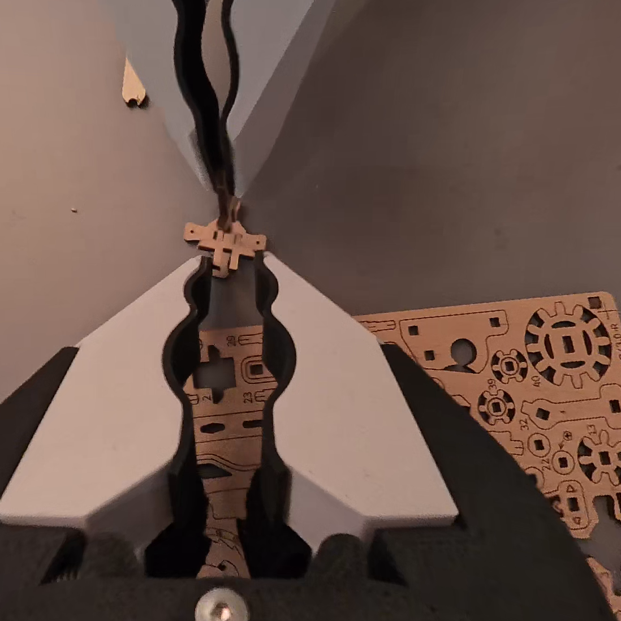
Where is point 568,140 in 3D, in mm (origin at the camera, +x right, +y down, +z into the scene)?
(95, -66, 193)

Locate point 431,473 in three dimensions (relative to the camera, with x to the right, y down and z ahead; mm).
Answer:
(17, 25, 74)

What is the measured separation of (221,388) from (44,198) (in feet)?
0.308

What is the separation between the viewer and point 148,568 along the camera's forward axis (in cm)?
13.7

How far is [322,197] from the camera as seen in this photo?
171 millimetres

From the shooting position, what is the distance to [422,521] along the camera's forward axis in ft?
0.222

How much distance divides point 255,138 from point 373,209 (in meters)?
0.067

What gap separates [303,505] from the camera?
71 millimetres

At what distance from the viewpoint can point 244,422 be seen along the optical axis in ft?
0.495

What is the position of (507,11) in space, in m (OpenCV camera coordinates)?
(0.076, -0.121, 0.198)

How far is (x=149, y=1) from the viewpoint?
97 mm

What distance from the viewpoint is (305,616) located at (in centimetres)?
5.1

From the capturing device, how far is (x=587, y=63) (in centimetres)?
20.0

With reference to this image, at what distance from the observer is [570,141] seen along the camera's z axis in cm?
19.3
